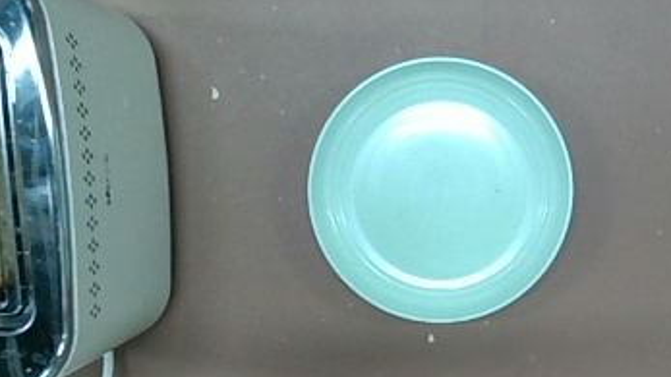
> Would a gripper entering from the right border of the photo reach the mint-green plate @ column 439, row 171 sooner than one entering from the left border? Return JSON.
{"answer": "yes"}
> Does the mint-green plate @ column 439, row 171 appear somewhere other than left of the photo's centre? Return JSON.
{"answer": "yes"}
